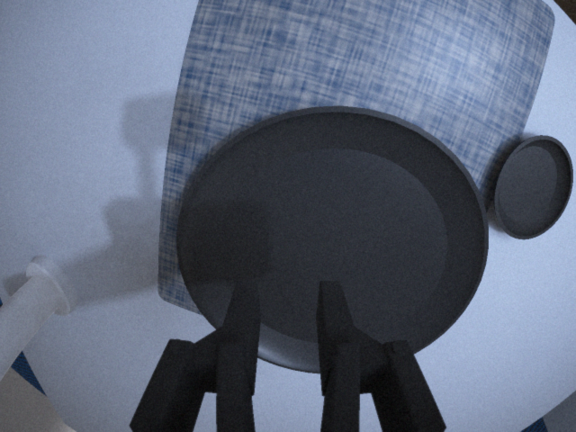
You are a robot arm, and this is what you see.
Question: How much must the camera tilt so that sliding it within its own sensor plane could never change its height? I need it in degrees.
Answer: 26 deg

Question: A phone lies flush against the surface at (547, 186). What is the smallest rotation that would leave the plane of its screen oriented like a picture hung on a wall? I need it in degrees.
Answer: 90 deg

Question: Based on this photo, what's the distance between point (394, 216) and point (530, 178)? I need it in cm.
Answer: 12.2 centimetres

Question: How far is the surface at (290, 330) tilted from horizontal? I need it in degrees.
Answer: 0 deg

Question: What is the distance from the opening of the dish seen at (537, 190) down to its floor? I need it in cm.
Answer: 1.1 centimetres

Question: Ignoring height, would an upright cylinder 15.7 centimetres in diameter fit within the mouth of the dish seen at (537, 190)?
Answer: no

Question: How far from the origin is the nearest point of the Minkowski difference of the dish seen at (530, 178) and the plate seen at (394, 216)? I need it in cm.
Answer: 1.5 centimetres

